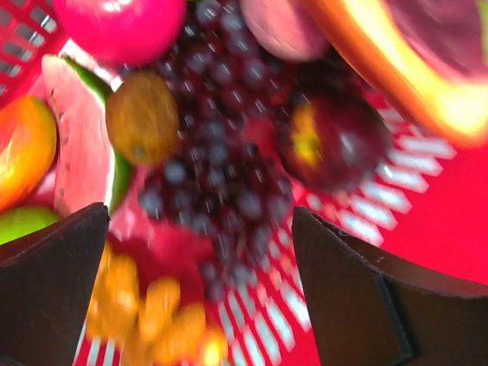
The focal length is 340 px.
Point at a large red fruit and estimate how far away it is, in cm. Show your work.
Location: (122, 11)
Endpoints: (57, 14), (184, 14)
Apparent size = 184 - 57 = 127 px
True size ~ 7.2 cm
Depth = focal length * true size / apparent size = 340 * 7.2 / 127 = 19.3 cm
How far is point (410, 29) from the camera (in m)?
0.17
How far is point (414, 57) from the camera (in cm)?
16.9
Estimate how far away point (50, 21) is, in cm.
23.6
